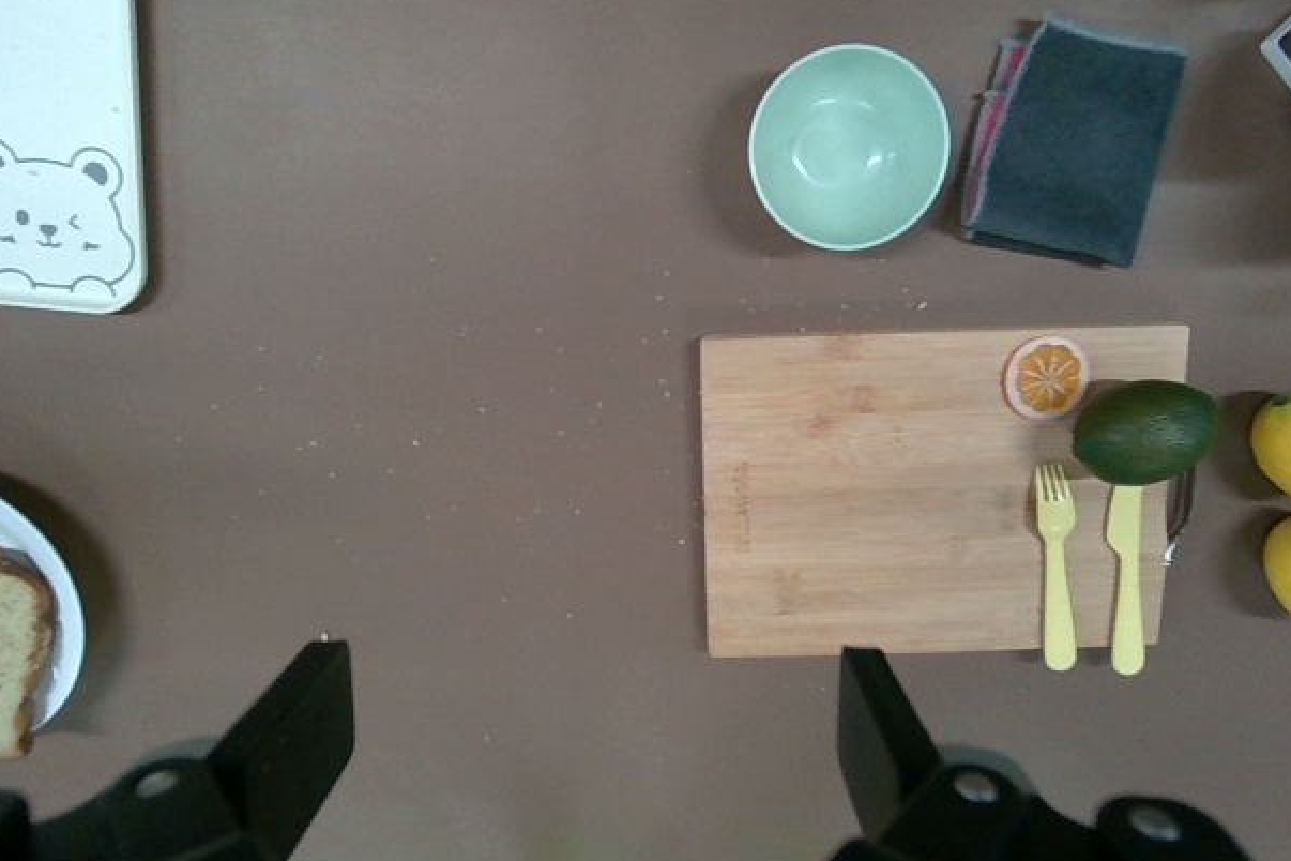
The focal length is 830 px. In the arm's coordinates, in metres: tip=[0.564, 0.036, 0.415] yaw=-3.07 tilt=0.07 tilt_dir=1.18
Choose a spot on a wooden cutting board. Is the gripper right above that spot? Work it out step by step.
Wooden cutting board: at (870, 457)
Going straight down, the gripper lands at: (657, 342)
Offset right in the picture ≈ 0.147 m
Offset up in the picture ≈ -0.080 m
Picture right, in the arm's axes = (cos(yaw), sin(yaw)) = (cos(-3.07), sin(-3.07)) = (-0.997, -0.072)
Picture up, in the arm's axes = (-sin(yaw), cos(yaw)) = (0.072, -0.997)
Move = offset right × picture right + offset up × picture up = 0.147 × (-0.997, -0.072) + (-0.080) × (0.072, -0.997) = (-0.152, 0.069) m
Target = tip + move = (0.564, 0.036) + (-0.152, 0.069) = (0.412, 0.105) m
Length of the move = √((-0.152)² + 0.069²) = 0.167 m
Lined up (within 0.02 m)? 0.167 ≥ 0.02, so no
